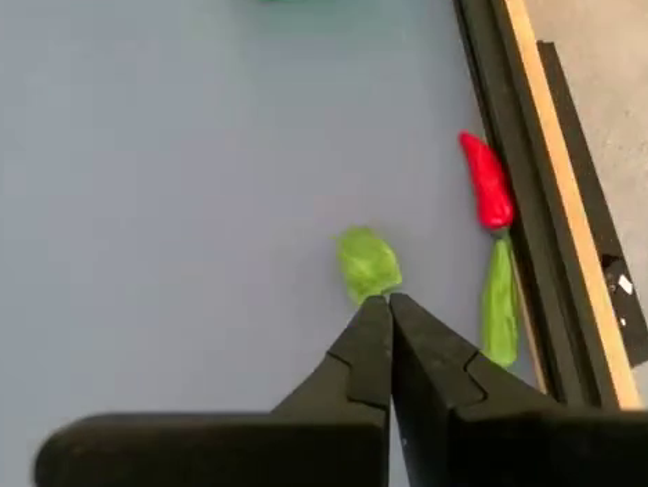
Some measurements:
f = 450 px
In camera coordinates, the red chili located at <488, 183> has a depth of 202 mm.
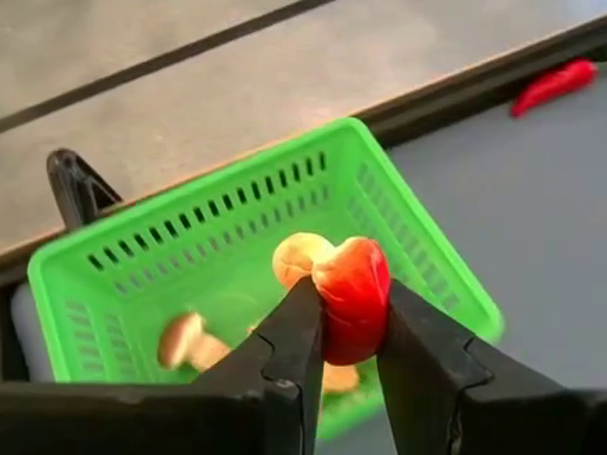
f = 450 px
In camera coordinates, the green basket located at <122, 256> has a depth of 200 mm.
